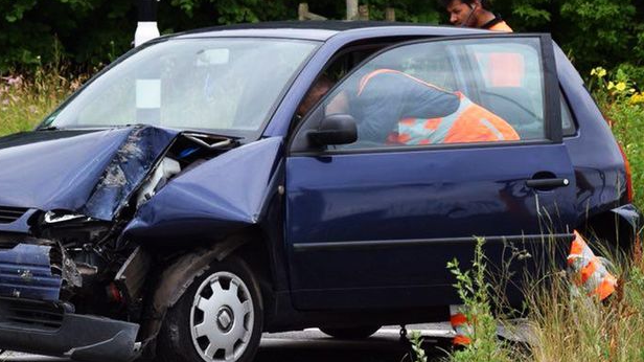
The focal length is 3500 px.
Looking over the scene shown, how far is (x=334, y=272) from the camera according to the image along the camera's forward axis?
51.6 ft

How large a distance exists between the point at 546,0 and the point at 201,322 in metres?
49.4

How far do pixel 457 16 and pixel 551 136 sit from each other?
6568mm

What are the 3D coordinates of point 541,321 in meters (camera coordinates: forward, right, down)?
(14.16, 0.88, 0.57)

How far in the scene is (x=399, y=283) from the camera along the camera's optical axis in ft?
52.3

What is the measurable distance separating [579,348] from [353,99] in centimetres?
430

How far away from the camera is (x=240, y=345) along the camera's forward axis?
15.5m

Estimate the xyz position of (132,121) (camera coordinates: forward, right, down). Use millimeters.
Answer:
(16949, -920, -286)

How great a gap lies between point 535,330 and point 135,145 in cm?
290

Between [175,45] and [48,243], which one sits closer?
[48,243]

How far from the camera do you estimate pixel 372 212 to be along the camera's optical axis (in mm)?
15794

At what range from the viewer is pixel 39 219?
14.9 m

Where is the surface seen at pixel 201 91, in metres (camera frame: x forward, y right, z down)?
(16.85, -0.58, -0.43)

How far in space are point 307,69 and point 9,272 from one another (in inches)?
90.4

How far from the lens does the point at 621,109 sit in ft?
81.0

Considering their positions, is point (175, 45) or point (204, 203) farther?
point (175, 45)

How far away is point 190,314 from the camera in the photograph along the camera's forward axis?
15.1m

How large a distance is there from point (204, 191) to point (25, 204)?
2.53 ft

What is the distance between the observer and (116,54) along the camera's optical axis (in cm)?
6491

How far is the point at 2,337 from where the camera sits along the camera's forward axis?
14.9 metres
